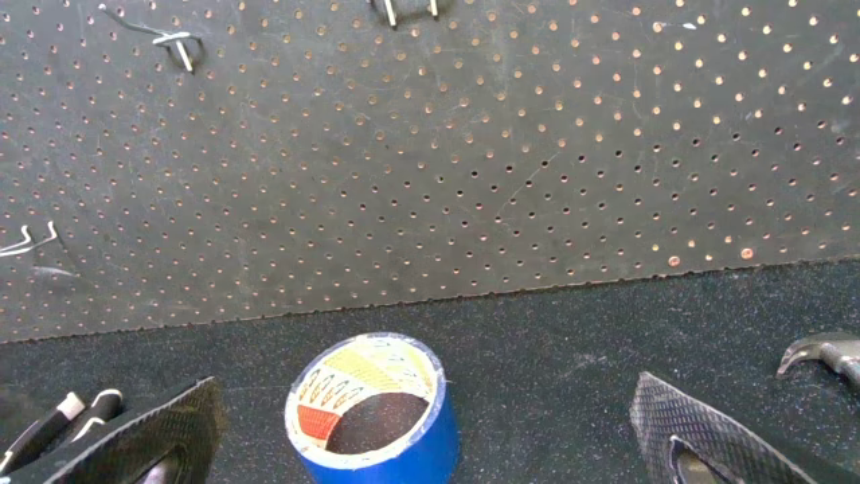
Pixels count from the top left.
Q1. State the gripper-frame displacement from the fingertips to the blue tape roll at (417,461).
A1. Left: 7 mm, down: 118 mm, forward: 64 mm

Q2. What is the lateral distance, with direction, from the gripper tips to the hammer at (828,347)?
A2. Right: 222 mm

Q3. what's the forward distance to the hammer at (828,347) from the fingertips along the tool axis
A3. 120 mm

